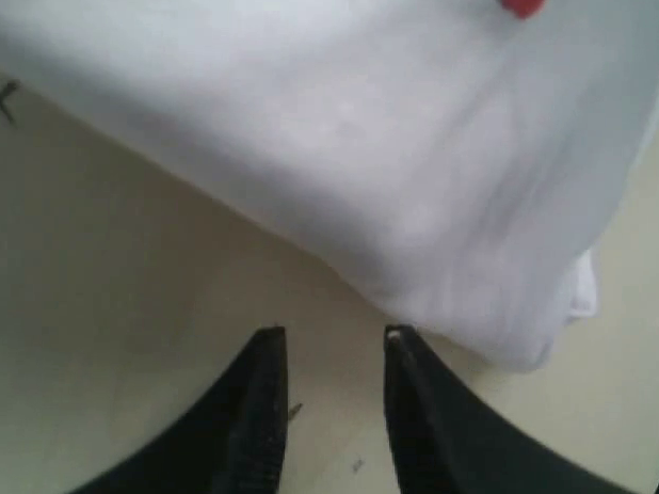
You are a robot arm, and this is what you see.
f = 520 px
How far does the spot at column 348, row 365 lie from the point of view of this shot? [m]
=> 0.154 meters
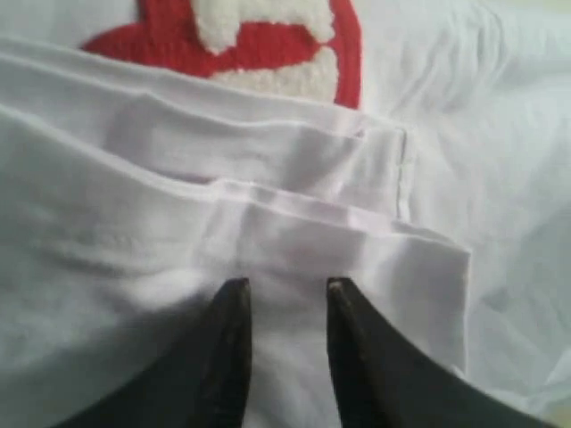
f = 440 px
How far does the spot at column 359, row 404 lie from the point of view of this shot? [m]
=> 0.081 meters
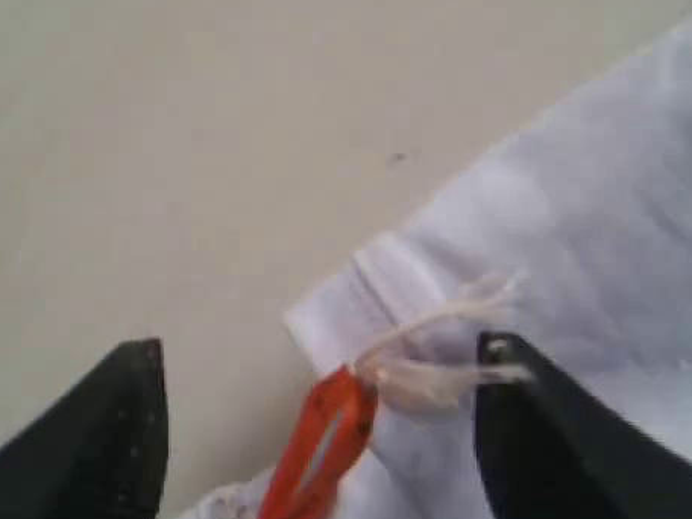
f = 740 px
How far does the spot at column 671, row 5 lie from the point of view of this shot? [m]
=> 0.163 meters
